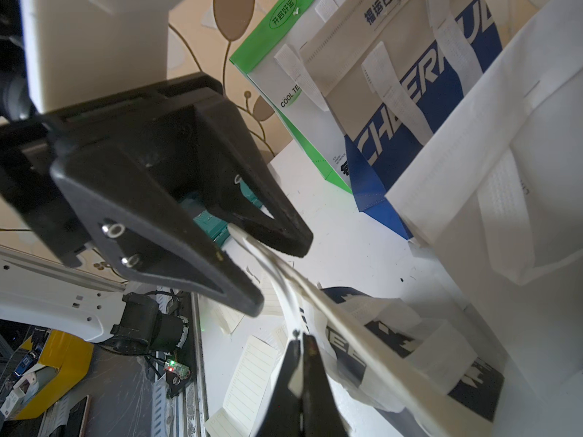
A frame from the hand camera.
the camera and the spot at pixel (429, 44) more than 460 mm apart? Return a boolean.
false
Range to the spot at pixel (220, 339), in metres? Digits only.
0.468
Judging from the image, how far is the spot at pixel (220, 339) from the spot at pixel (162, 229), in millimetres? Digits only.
440
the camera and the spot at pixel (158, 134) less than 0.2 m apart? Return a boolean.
true
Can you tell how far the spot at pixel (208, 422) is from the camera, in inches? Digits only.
15.4
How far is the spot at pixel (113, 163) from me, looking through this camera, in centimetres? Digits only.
9.3
